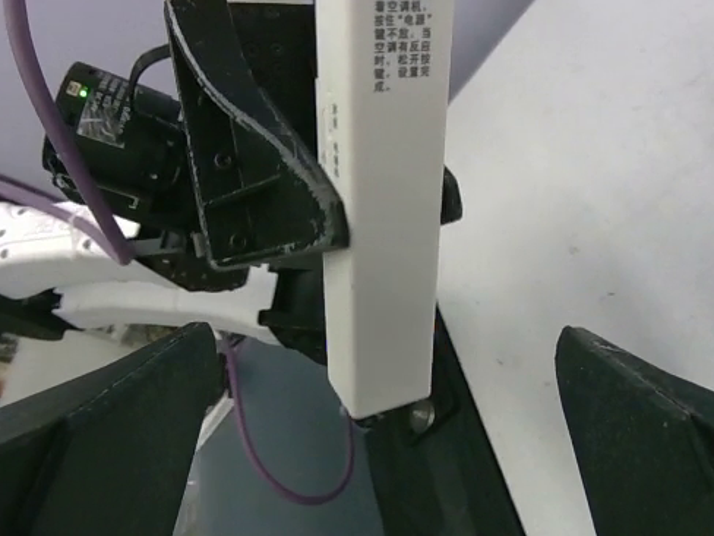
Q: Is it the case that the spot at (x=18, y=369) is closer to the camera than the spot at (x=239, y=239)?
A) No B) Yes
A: A) No
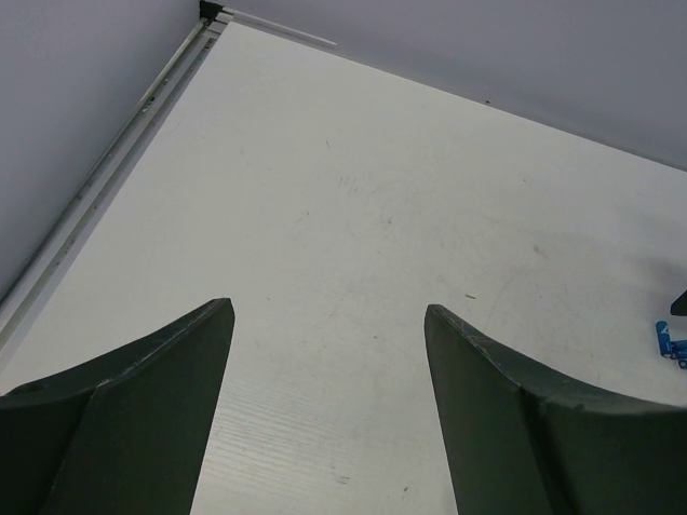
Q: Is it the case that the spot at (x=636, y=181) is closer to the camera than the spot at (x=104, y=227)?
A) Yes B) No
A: B) No
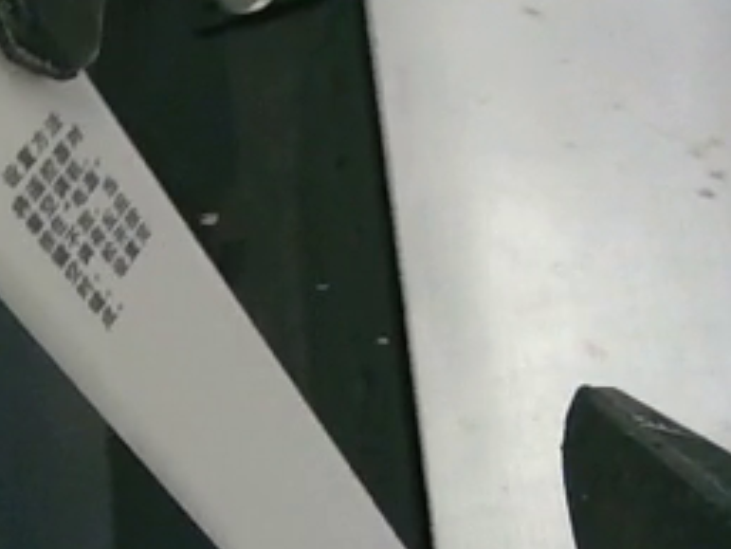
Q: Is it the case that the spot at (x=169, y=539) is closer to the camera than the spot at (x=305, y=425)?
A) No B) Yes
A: A) No
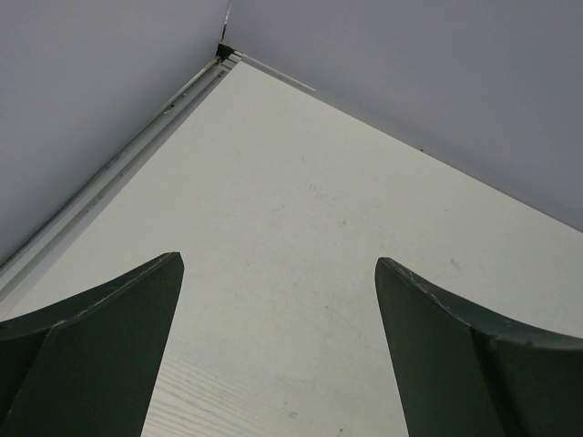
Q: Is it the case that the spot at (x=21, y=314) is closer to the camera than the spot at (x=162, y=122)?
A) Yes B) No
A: A) Yes
